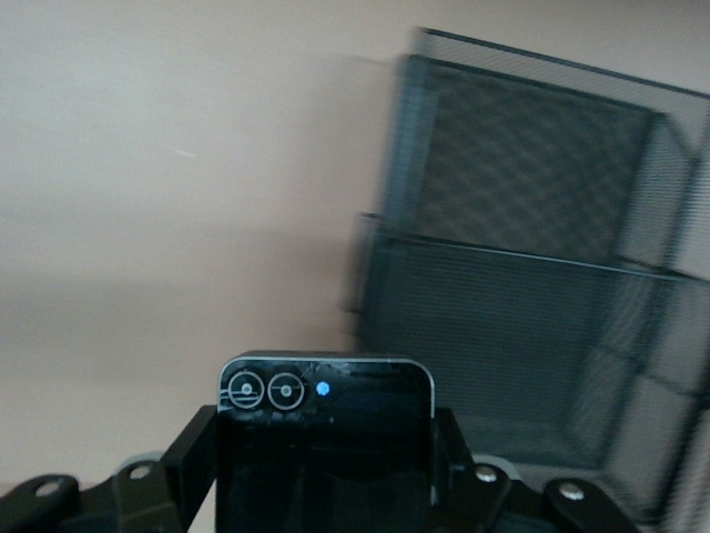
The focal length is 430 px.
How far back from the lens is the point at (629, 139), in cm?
around 38.9 cm

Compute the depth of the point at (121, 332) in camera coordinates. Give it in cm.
around 37.6 cm

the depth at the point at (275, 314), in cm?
around 38.7 cm

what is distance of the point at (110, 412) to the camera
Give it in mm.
around 390 mm

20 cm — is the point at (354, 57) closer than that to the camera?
no

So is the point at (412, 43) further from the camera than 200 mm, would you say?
yes

